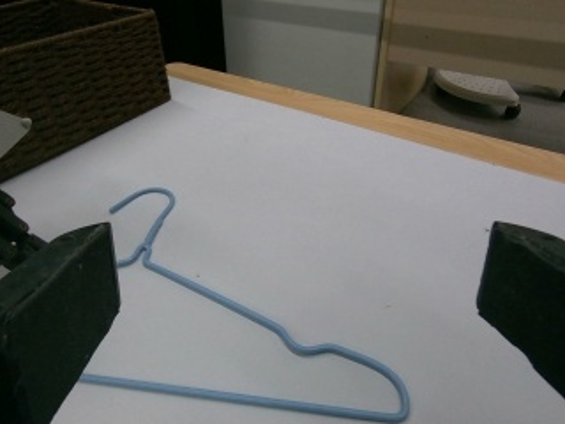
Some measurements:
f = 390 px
### At what distance from the camera does the spot at <173, 25> appear?
1.380 m

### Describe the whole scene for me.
A light blue clothes hanger lies on a white surface with a wooden edge, between two dark gripper fingers. A dark brown woven basket sits at the upper left. Behind the table there are pale panels and what looks like part of a chair base with a caster on a grey floor.

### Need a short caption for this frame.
Blue hanger on a white tabletop

### what's the real distance the basket at <64, 53> to the spot at <451, 89>
1.693 m

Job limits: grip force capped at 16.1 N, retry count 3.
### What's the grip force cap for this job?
The grip force is capped at 16.1 N.

### Compute the depth of the basket at <64, 53> in camera coordinates.
0.407 m

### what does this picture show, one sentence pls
It's a gripper-camera view of a blue hanger lying on a white table, with a brown woven basket in the corner.

